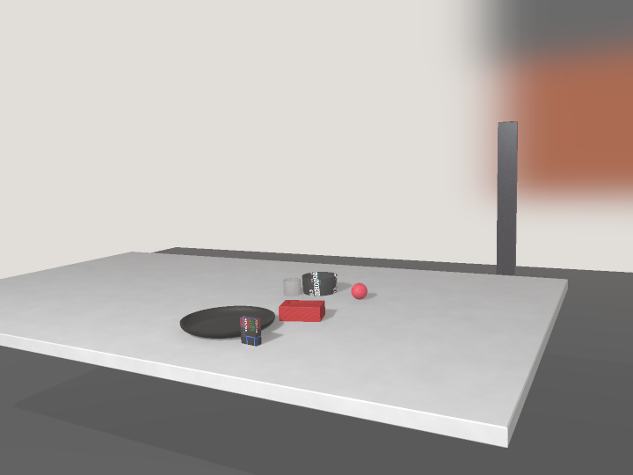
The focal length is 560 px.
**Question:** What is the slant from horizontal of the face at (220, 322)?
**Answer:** 0°.

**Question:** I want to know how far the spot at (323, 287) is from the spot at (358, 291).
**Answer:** 0.11 m.

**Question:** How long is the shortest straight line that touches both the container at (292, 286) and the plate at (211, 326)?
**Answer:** 0.20 m.

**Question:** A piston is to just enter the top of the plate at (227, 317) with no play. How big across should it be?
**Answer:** 0.21 m.

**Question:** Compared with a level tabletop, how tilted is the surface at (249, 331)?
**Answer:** 90°.

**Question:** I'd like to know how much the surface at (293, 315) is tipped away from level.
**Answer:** 90°.

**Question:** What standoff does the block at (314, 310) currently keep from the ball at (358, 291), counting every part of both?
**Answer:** 0.14 m.

